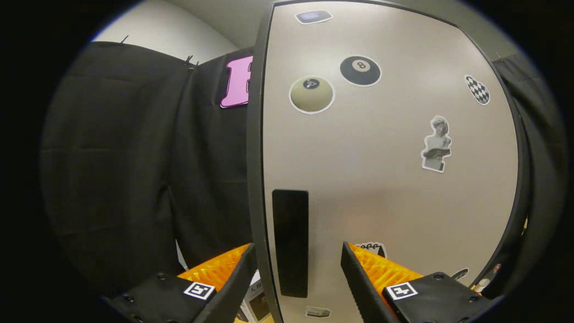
camera to the shoe cabinet door located at (387, 189) distance pls
A. 8.1 centimetres
B. 15.0 centimetres
C. 4.3 centimetres
D. 2.3 centimetres
-> B
How far is the point at (428, 201) from where the picture was taken?
A. 20.0 centimetres
B. 13.9 centimetres
C. 9.6 centimetres
-> B
Along the viewing direction, how far away is the point at (344, 86)?
A. 23.0 centimetres
B. 32.7 centimetres
C. 46.4 centimetres
D. 16.2 centimetres
-> D
